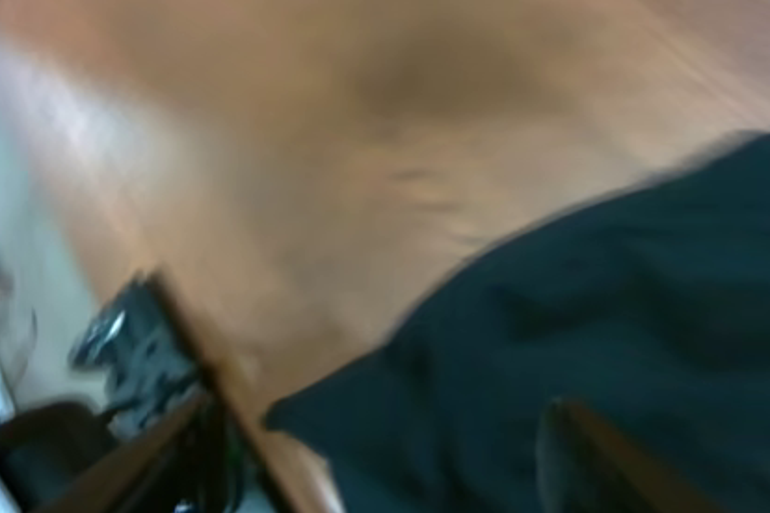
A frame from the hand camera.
Question: Tell me the along-axis distance from the gripper's tips to the black fabric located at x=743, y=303.
Answer: About 18.2 centimetres

Question: Tell me which way, left or right, the TCP should go for the black fabric.
Answer: Right

